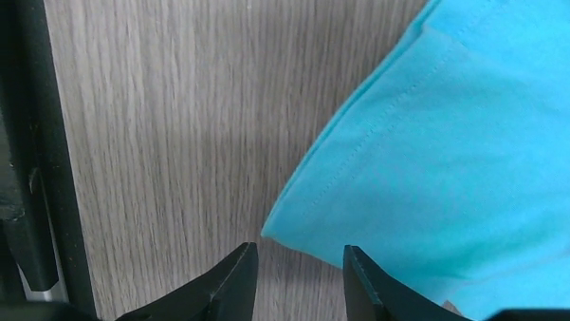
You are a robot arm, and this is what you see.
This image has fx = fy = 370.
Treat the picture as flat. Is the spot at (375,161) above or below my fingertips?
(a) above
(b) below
a
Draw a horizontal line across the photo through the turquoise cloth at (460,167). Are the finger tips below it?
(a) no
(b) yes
b
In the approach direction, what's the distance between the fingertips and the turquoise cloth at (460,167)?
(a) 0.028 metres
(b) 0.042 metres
a
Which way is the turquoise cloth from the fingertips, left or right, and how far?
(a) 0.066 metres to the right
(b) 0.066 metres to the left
a
